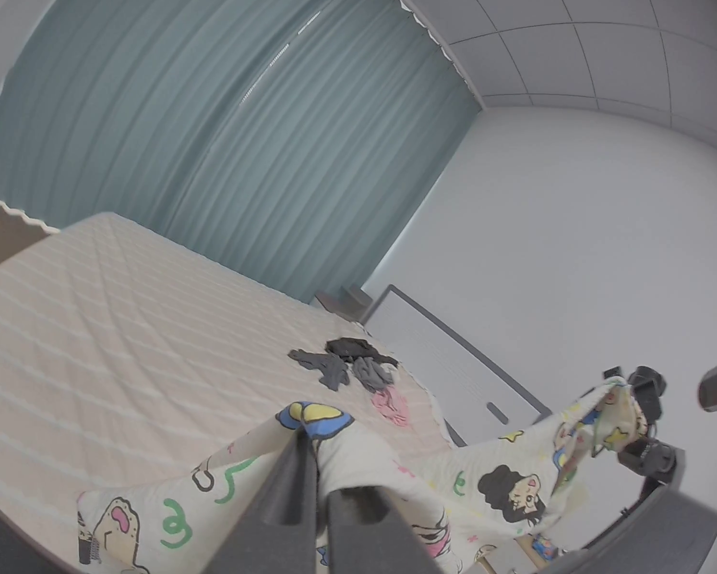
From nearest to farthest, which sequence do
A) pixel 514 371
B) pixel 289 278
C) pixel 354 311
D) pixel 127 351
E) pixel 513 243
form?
pixel 127 351
pixel 514 371
pixel 513 243
pixel 289 278
pixel 354 311

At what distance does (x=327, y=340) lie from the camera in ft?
4.129

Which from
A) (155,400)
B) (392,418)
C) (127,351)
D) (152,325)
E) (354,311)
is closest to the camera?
(155,400)

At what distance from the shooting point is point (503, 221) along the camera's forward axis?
163.1 centimetres

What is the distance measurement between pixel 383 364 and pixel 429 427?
0.403m

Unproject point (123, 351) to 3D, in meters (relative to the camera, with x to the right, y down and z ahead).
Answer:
(-0.537, 0.148, 0.406)

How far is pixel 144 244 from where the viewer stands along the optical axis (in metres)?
0.893

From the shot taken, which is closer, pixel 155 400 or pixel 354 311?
pixel 155 400

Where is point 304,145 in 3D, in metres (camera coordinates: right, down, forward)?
(-0.343, -0.980, 1.551)

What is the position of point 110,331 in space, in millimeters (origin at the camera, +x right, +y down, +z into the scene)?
(-603, 105, 418)

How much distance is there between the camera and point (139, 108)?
91.8 centimetres

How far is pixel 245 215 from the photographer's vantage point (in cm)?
155.1

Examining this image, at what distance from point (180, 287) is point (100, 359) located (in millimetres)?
534

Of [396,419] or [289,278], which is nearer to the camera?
[396,419]

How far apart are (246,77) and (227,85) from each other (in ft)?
0.427

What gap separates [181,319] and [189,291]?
0.219 metres

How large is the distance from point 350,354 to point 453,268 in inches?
40.72

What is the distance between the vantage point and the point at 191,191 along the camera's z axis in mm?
1299

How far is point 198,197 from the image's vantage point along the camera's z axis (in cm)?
133.7

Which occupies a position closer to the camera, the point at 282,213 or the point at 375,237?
the point at 282,213

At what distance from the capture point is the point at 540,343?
1189mm

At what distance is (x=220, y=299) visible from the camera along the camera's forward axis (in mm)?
975

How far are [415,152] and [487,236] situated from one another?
95.5cm
